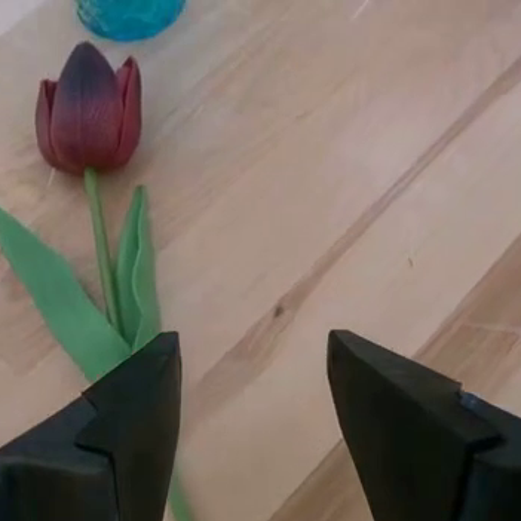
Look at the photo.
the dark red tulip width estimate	4.1 centimeters
